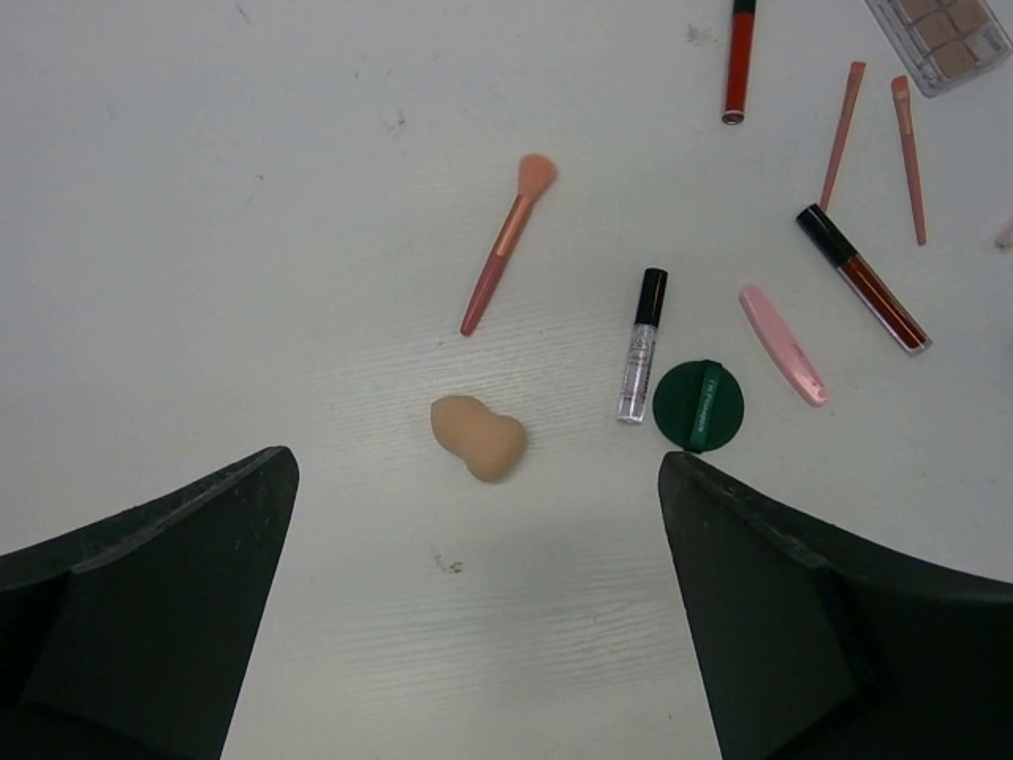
Would 'it's to the right of the beige egg-shaped sponge' be a correct hint for locating the black cap at <656, 277> in this photo?
Answer: Yes
Once the picture is rotated 180 degrees, which would have the larger top-origin y pixel value, the black cap at <656, 277> or the beige egg-shaped sponge?
Answer: The black cap
In the camera image, which way should you not move to go from the beige egg-shaped sponge toward the black cap at <656, 277>, right or left?
Answer: Left
If the items were listed from top to bottom as they appear in the image, would the black cap at <656, 277> come after the beige egg-shaped sponge?
Answer: No
